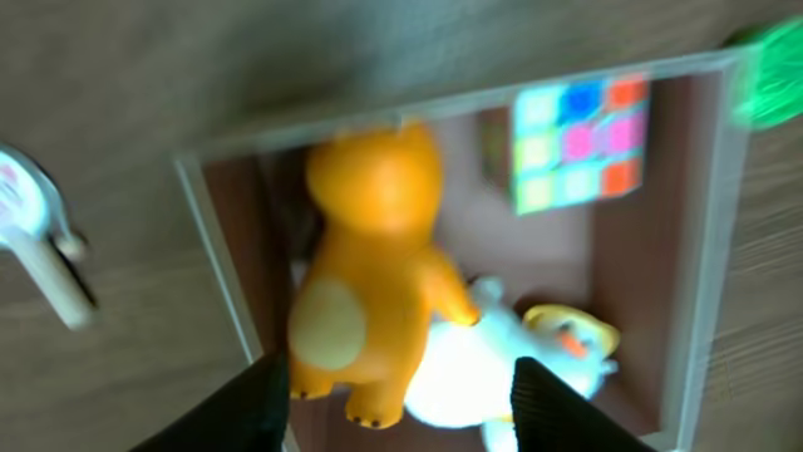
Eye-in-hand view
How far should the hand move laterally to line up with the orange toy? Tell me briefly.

Best guess: 0.8 cm to the left.

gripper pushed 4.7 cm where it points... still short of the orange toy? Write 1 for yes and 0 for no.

1

